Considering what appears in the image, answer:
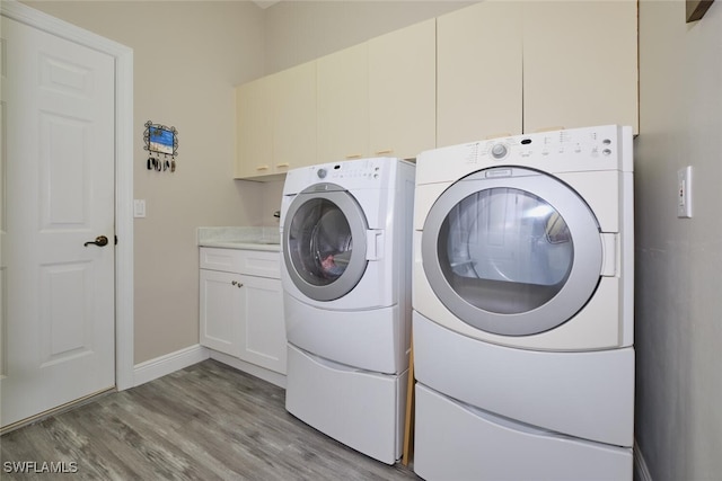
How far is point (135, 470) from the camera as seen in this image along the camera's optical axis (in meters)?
1.33

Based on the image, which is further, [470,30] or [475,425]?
[470,30]

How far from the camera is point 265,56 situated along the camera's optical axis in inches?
111

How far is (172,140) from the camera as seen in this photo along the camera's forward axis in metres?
2.20

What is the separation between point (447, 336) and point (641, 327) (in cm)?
82

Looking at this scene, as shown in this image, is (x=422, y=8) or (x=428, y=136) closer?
(x=428, y=136)

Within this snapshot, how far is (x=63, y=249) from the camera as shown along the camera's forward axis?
1.74 m

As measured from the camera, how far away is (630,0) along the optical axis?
131 centimetres

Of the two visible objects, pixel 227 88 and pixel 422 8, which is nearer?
pixel 422 8

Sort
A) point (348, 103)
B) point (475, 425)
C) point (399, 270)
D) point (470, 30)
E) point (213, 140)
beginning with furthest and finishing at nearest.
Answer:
1. point (213, 140)
2. point (348, 103)
3. point (470, 30)
4. point (399, 270)
5. point (475, 425)

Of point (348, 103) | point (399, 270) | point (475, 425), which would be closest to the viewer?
point (475, 425)

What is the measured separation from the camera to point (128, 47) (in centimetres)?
196

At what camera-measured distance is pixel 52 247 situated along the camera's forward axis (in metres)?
1.71

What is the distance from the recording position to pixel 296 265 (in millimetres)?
1549

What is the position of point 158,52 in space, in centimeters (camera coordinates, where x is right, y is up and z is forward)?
(-131, 122, 212)

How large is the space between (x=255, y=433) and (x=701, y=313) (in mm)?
1712

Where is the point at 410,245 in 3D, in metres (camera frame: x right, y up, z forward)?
(0.21, -0.02, 1.41)

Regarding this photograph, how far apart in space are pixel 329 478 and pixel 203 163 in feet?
6.98

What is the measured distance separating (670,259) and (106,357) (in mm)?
2684

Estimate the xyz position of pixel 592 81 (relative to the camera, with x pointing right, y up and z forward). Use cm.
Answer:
(98, 67, 138)

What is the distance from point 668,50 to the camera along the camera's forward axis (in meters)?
0.98

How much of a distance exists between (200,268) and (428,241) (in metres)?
1.86

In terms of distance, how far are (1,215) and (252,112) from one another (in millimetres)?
1548
